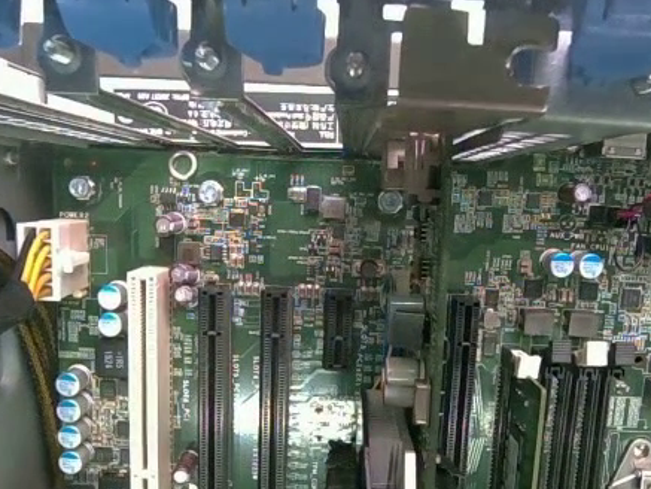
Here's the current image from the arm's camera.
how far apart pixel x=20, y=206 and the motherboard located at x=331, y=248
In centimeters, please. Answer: 9.9 cm
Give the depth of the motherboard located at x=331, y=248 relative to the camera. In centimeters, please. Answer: The motherboard located at x=331, y=248 sits about 19.5 cm away.
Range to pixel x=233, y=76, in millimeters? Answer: Roughly 85 mm.
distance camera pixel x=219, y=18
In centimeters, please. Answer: It's roughly 8.3 cm from the lens.
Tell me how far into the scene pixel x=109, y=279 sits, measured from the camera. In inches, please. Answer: Approximately 7.8 in.
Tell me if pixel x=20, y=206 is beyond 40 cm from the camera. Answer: no
